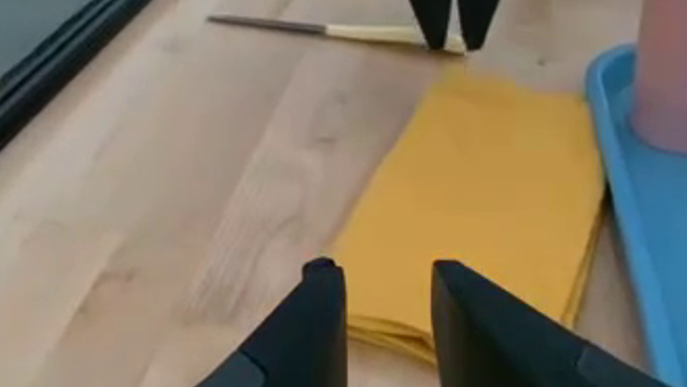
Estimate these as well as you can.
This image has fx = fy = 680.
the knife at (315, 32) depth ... 21.1 inches
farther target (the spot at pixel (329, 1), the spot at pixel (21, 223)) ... The spot at pixel (329, 1)
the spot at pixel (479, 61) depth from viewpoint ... 19.6 inches
